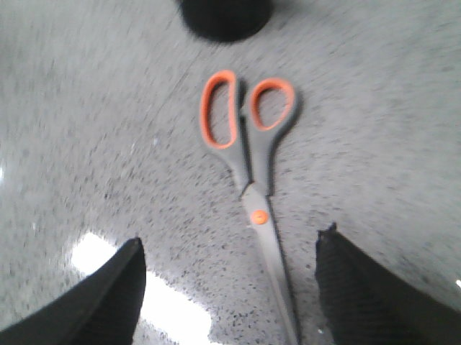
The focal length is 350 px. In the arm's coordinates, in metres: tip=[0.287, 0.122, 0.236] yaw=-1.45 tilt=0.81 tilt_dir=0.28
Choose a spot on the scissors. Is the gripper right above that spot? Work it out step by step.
Scissors: pixel (247, 154)
Going straight down, the gripper lands at: (266, 292)
Offset right in the image ≈ -0.007 m
Offset up in the image ≈ 0.093 m
Image right, in the arm's axes = (cos(yaw), sin(yaw)) = (cos(-1.45), sin(-1.45)) = (0.121, -0.993)
Image up, in the arm's axes = (-sin(yaw), cos(yaw)) = (0.993, 0.121)
Move = offset right × image right + offset up × image up = -0.007 × (0.121, -0.993) + 0.093 × (0.993, 0.121) = (0.092, 0.018) m
Goal = tip + move = (0.287, 0.122) + (0.092, 0.018) = (0.379, 0.140) m
Length of the move = √(0.092² + 0.018²) = 0.094 m
Lined up (within 0.02 m)? 0.094 ≥ 0.02, so no
